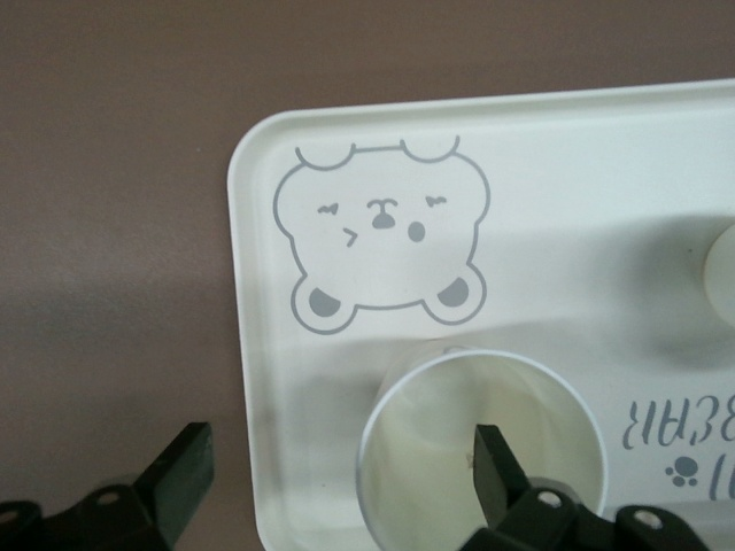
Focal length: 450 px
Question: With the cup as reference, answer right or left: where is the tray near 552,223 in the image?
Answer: Right

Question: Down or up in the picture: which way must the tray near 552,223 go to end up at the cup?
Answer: Down

